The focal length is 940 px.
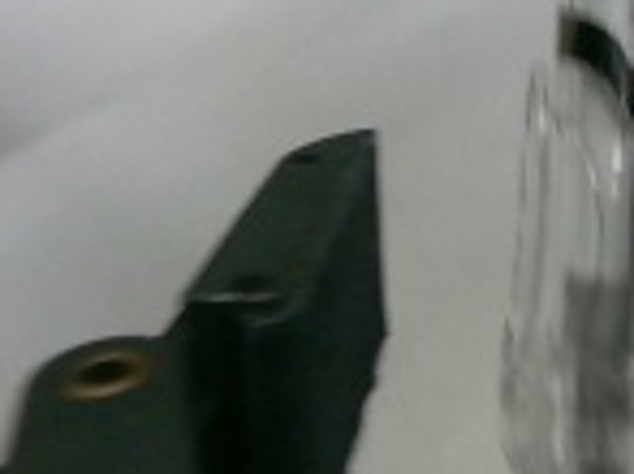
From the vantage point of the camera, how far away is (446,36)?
300 mm

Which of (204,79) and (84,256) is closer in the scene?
(84,256)

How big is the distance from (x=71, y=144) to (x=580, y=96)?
0.193 meters

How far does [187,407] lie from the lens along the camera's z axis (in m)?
0.071

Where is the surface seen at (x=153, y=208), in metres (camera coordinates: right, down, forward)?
(-0.040, -0.008, 0.253)

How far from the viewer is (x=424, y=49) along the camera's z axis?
0.296 m

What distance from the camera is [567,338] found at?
10.1cm

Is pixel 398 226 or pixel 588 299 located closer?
pixel 588 299

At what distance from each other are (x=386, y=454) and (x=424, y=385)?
1.9 cm

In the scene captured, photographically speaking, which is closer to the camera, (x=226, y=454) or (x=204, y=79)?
(x=226, y=454)

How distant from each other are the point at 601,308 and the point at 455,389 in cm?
12.0

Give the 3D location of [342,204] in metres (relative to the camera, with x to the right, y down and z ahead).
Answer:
(0.003, -0.003, 0.088)

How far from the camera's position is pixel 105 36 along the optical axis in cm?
29.7

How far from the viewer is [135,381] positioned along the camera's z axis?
0.072 metres

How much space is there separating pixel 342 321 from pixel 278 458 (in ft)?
0.046

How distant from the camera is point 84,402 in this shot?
7.1 cm

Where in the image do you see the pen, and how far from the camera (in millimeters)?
(588, 217), 99 millimeters

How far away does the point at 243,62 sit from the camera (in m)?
0.291
